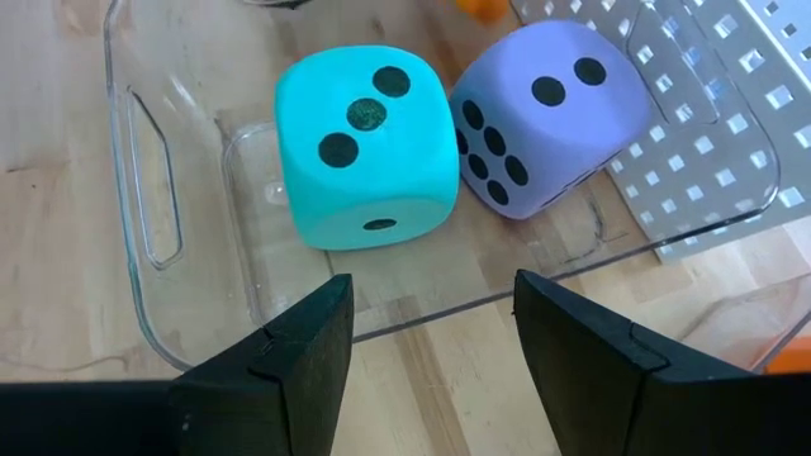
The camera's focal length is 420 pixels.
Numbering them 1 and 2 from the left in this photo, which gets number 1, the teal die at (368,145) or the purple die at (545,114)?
The teal die
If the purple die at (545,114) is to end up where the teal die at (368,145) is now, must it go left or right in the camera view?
Left
